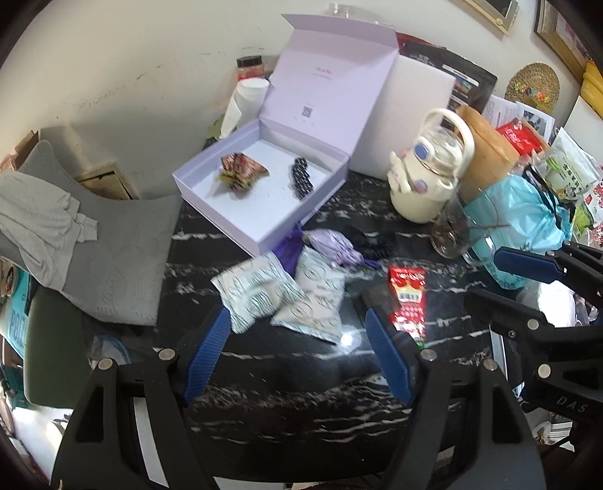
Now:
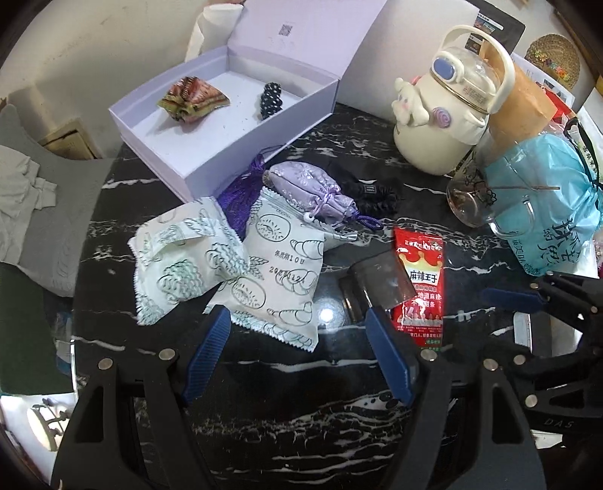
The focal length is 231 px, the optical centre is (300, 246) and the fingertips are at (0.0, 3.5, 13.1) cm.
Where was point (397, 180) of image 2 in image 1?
[392, 232]
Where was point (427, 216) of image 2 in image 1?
[415, 254]
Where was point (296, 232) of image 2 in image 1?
[328, 274]
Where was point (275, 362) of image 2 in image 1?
[315, 352]
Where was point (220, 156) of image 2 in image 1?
[277, 226]
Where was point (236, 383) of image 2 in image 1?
[291, 368]
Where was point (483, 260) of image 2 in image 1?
[460, 282]
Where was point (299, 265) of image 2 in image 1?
[330, 293]
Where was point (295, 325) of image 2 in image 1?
[329, 328]
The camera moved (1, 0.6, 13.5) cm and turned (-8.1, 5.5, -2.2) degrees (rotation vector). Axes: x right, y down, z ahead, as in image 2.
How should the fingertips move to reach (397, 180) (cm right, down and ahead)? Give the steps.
Match in image 1: (392, 232)
Lens distortion: too large to triangulate
Estimated depth ~ 25.8 cm
Right of the camera ~ 12.0 cm
Down from the camera ~ -8.1 cm
Offset = (right, down, depth) - fingertips = (12.0, -8.1, 25.8) - (0.0, 3.5, 13.1) = (12.0, -11.6, 12.7) cm
Would closing now pinch that exact spot? no
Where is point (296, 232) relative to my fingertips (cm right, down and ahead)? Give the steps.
Match in image 1: (328, 274)
Lens distortion: small
With the camera's turn undone = (328, 274) rotated by (8.1, -5.5, 2.2) degrees = (305, 242)
Disparity in y = 242 - 232 = 10 px
Pixels from centre = 242 - 246 = -4 px
Depth = (focal length * move down - pixels from centre * move ahead) / disparity = (231 * 0.6 - (-4) * 13.5) / 10 = (138.6 - (-54)) / 10 = 192.6 / 10 = 19.3 cm
Right of the camera = (x - centre x) * depth / focal length = (296 - 300) * 19.3 / 231 = -0.3 cm
Down from the camera = (y - centre y) * depth / focal length = (232 - 246) * 19.3 / 231 = -1.2 cm
Offset = (right, down, depth) - fingertips = (-0.3, -1.2, 19.3) - (0.0, 3.5, 13.1) = (-0.3, -4.7, 6.2) cm
Would closing now pinch that exact spot? no
